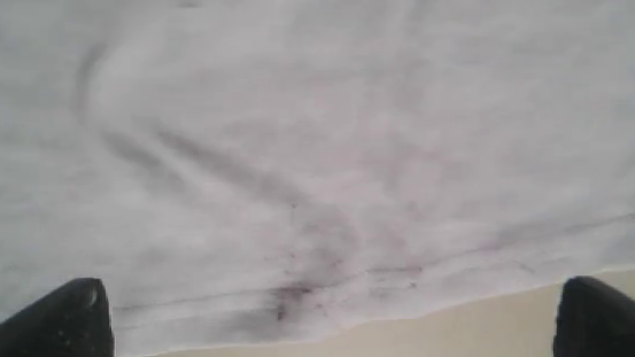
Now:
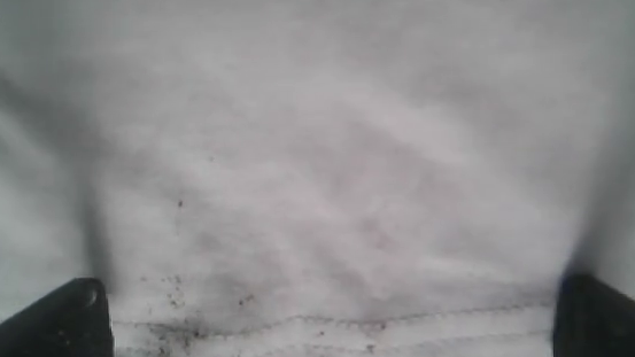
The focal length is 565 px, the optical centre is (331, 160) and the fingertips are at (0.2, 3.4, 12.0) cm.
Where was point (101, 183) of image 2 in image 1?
[241, 198]
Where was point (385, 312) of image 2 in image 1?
[420, 260]
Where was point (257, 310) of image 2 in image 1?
[342, 269]
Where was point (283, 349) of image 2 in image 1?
[357, 293]
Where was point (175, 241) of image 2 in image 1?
[289, 230]
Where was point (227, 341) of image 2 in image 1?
[325, 291]
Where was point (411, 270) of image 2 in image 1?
[437, 231]
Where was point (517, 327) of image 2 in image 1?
[503, 258]
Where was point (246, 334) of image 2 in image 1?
[335, 285]
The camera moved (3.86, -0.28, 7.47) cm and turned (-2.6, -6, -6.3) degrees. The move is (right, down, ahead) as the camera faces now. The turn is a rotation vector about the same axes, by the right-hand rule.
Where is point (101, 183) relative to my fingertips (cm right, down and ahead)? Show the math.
Same point in image 1: (241, 198)
Lens distortion: small
With the camera's turn undone = (241, 198) rotated by (2.6, 6, 6.3) degrees = (299, 165)
Shift in x = 299 − 101 = 198 px
Pixels from centre = 299 − 331 = -32 px
Depth = (focal length × move right − pixels from centre × move ahead) / shift = (565 × 3.86 − (-32) × 7.47) / 198 = (2180.9 − (-239.04)) / 198 = 2419.94 / 198 = 12.2 cm
Right of the camera = (x − centre x) × depth / focal length = (101 − 331) × 12.2 / 565 = -5.0 cm
Down from the camera = (y − centre y) × depth / focal length = (183 − 160) × 12.2 / 565 = 0.5 cm
From the fingertips = (right, down, depth) − fingertips = (-5.0, 0.5, 12.2) − (0.2, 3.4, 12.0) = (-5.2, -2.9, 0.2) cm
Between the fingers? no
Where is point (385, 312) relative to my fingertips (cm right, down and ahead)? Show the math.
Same point in image 1: (420, 260)
Lens distortion: small
With the camera's turn undone = (420, 260) rotated by (2.6, 6, 6.3) degrees = (470, 248)
Shift in x = 470 − 385 = 85 px
Pixels from centre = 470 − 331 = 139 px
Depth = (focal length × move right − pixels from centre × move ahead) / shift = (565 × 3.86 − 139 × 7.47) / 85 = (2180.9 − 1038.33) / 85 = 1142.57 / 85 = 13.4 cm
Right of the camera = (x − centre x) × depth / focal length = (385 − 331) × 13.4 / 565 = 1.3 cm
Down from the camera = (y − centre y) × depth / focal length = (312 − 160) × 13.4 / 565 = 3.6 cm
From the fingertips = (right, down, depth) − fingertips = (1.3, 3.6, 13.4) − (0.2, 3.4, 12.0) = (1.1, 0.2, 1.4) cm
Between the fingers? maybe
